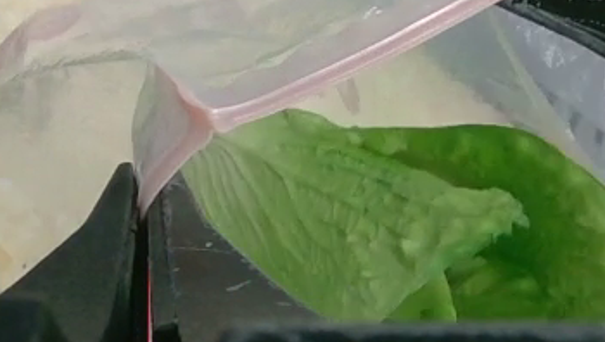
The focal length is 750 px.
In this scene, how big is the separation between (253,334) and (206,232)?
0.232 ft

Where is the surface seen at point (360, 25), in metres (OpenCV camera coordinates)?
(0.011, -0.028, 0.146)

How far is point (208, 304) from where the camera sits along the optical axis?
0.267 feet

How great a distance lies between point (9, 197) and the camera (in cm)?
47.6

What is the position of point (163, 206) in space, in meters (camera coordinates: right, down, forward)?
(-0.021, 0.005, 0.114)

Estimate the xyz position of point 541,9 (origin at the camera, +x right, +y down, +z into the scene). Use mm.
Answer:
(59, -41, 201)

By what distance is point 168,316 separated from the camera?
0.077 metres

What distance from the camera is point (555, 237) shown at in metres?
0.214

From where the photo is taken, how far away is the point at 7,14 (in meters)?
0.535

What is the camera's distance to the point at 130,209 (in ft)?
0.370

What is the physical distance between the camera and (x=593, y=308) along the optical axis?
212 millimetres

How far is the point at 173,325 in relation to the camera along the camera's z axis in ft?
0.243

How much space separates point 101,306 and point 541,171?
159mm

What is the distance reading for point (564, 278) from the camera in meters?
0.214

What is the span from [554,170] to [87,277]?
155 millimetres
